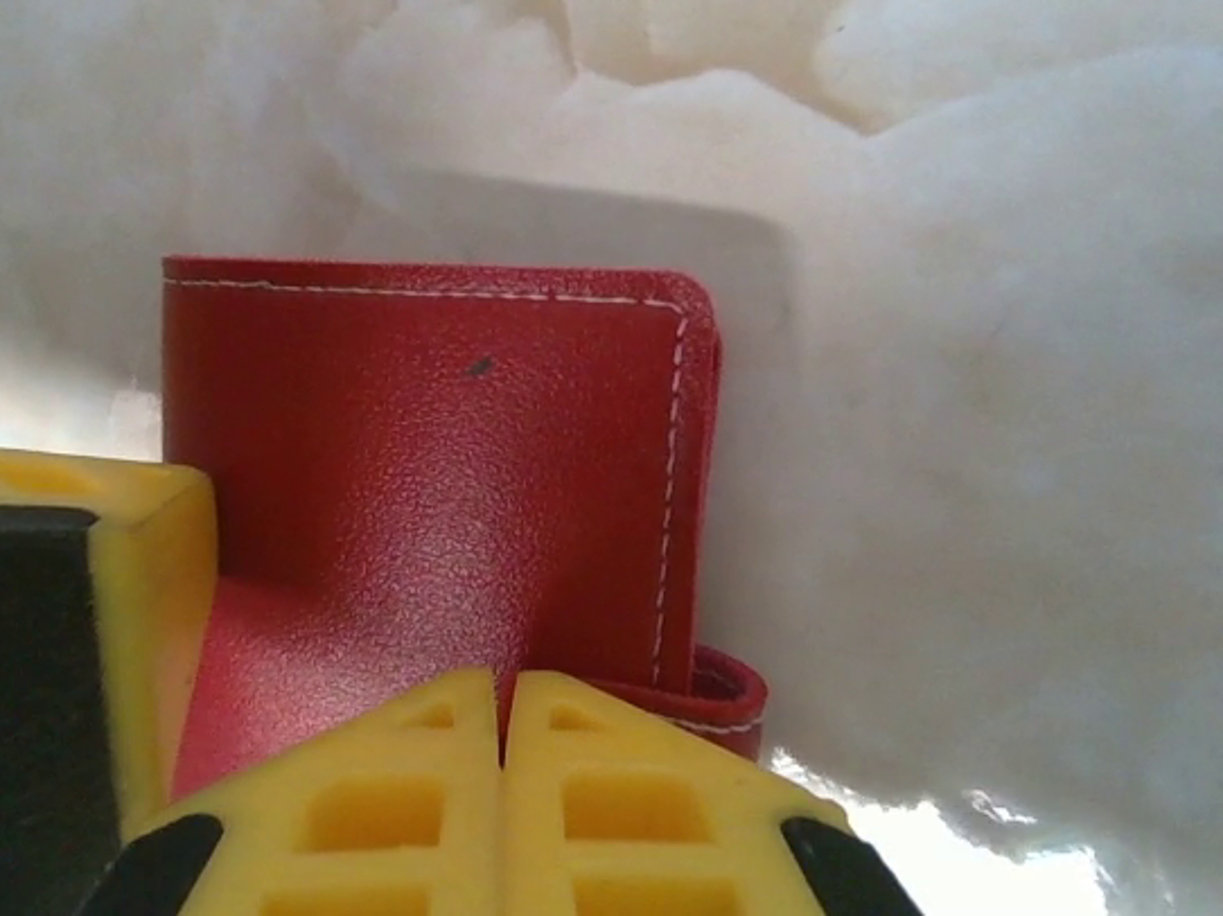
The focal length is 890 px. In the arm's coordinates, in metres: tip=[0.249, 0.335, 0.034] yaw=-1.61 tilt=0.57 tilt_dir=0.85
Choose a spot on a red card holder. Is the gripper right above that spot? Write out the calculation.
Red card holder: pixel (452, 454)
Spot straight below the gripper: (587, 640)
Gap right in the image ≈ -0.009 m
Gap up in the image ≈ 0.026 m
Image right, in the arm's axes = (cos(yaw), sin(yaw)) = (cos(-1.61), sin(-1.61)) = (-0.039, -0.999)
Image up, in the arm's axes = (-sin(yaw), cos(yaw)) = (0.999, -0.039)
Move = gap right × image right + gap up × image up = -0.009 × (-0.039, -0.999) + 0.026 × (0.999, -0.039) = (0.026, 0.008) m
Goal = tip + move = (0.249, 0.335) + (0.026, 0.008) = (0.275, 0.343) m
Distance to move = √(0.026² + 0.008²) = 0.027 m
Lined up (within 0.02 m)? 0.027 ≥ 0.02, so no
